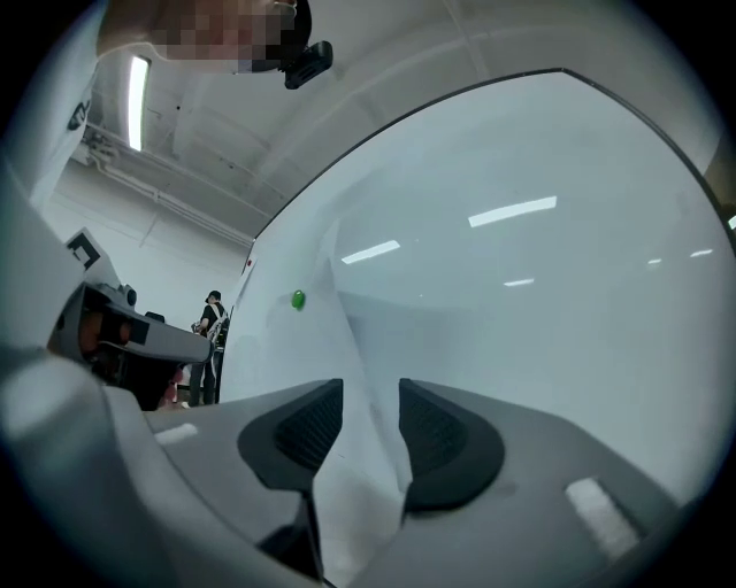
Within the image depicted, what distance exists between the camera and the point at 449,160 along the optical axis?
0.170 meters

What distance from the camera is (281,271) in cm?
36.9

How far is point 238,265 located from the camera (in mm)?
2584

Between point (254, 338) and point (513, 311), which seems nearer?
point (513, 311)

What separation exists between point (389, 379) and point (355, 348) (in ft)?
0.161

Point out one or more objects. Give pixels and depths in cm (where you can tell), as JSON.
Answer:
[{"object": "person", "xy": [213, 309]}, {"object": "magnet", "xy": [299, 300], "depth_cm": 26.5}, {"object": "paper", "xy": [345, 345], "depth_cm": 18.8}]

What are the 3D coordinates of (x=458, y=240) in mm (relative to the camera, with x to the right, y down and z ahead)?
(79, -45, 141)

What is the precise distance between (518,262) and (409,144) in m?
0.249

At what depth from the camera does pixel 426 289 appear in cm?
14.8

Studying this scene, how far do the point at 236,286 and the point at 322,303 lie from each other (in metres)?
0.657

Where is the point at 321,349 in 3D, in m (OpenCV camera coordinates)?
(-0.060, 0.074, 0.211)

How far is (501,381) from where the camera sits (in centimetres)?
9.2

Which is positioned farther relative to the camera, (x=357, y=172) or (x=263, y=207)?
(x=263, y=207)

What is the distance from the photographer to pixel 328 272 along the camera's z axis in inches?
9.72

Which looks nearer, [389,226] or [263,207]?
[389,226]

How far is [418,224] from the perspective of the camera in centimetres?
17.3

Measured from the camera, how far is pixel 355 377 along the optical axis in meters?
0.167

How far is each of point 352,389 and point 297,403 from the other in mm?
110
